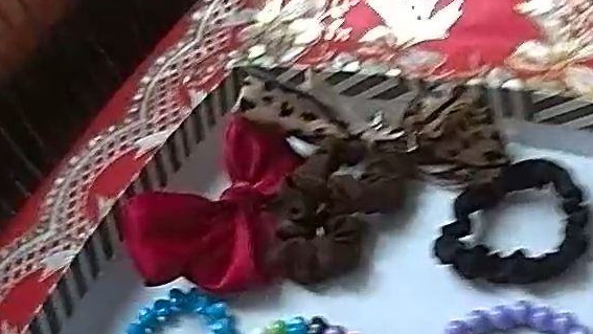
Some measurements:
Suppose the fingers open to 3 cm. Is the black scrunchie narrow enough to slip between them? Reply YES or NO.
Answer:
NO
To place the black scrunchie at the horizontal centre of the image, should we move it left or right?
Answer:
left
